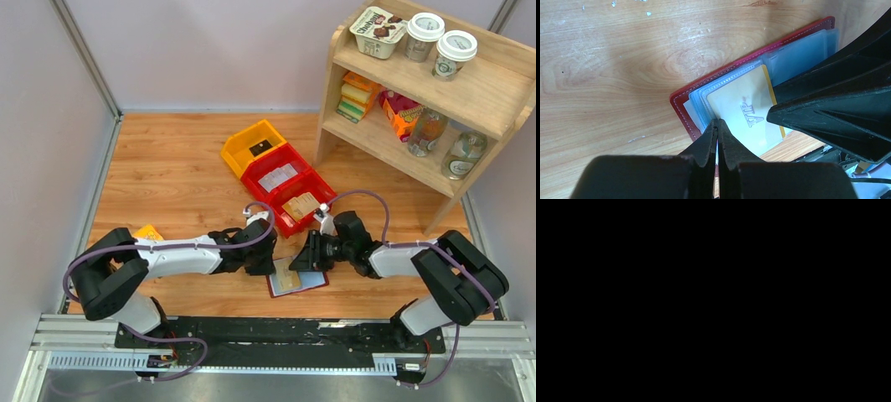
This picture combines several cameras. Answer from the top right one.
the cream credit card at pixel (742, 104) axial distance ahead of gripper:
11 millimeters
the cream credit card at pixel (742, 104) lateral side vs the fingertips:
right
